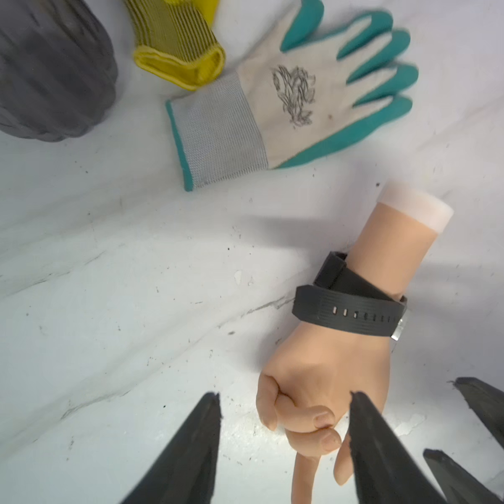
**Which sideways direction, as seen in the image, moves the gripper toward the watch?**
Right

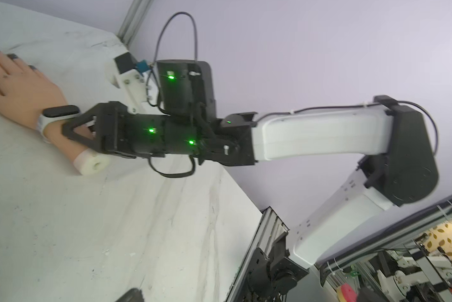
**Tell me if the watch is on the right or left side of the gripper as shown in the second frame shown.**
Left

